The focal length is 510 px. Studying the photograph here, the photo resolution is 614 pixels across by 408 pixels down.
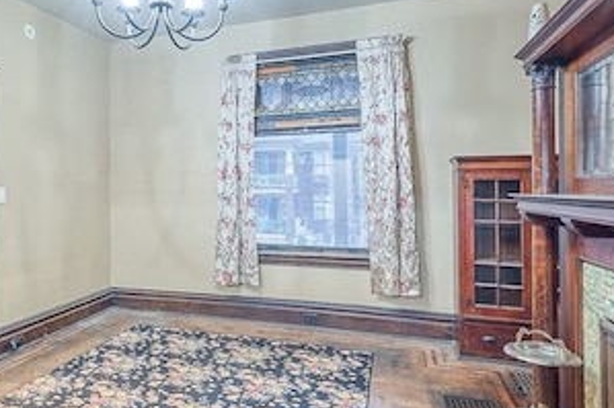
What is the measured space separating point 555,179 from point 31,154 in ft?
12.0

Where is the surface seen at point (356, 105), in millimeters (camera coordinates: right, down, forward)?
(389, -896, 4687)

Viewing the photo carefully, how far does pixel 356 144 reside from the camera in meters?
4.76

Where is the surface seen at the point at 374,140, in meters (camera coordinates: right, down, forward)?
(0.52, -0.56, 4.51)

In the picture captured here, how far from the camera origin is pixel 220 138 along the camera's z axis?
477 cm

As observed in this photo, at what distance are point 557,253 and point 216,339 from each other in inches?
103

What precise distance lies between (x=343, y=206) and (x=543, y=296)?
2264 mm

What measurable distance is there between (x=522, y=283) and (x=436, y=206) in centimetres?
86

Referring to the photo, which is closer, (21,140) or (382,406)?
(382,406)

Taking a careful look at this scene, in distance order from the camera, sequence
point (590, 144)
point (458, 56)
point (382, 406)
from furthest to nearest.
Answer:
point (458, 56) > point (382, 406) > point (590, 144)

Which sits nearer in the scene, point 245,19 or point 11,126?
point 11,126

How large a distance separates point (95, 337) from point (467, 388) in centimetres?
284

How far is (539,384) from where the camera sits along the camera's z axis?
253 cm

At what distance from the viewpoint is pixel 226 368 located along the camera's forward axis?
3594 mm

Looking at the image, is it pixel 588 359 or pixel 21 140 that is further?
pixel 21 140

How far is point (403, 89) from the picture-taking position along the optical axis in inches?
175

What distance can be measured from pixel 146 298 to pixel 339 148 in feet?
7.97

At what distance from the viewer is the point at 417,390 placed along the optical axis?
3445 millimetres

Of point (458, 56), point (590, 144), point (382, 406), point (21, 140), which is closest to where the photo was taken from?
point (590, 144)

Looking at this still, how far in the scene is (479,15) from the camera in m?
4.38

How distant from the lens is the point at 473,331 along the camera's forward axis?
414cm

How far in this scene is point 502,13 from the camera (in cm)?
435

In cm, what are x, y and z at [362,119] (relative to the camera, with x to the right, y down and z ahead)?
(43, -74, 454)
